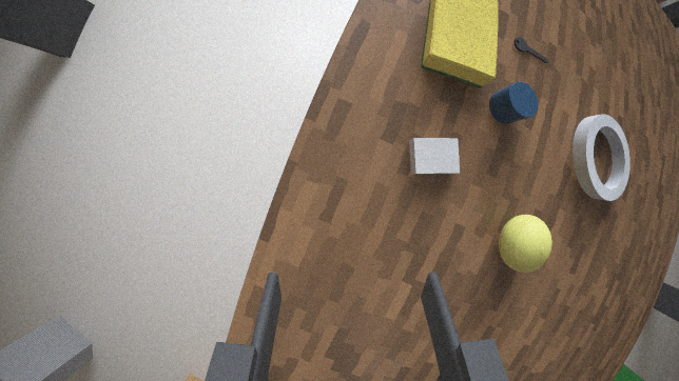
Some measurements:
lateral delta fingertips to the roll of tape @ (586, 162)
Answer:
10.8 inches right.
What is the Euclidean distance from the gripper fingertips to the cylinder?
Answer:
Around 8.5 inches.
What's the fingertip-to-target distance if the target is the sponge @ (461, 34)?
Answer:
Around 9.4 inches.
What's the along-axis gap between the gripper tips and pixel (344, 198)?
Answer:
Around 5.3 inches.
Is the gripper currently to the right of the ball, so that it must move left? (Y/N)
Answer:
N.
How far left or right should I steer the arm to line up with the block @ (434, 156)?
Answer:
3.1 inches right.
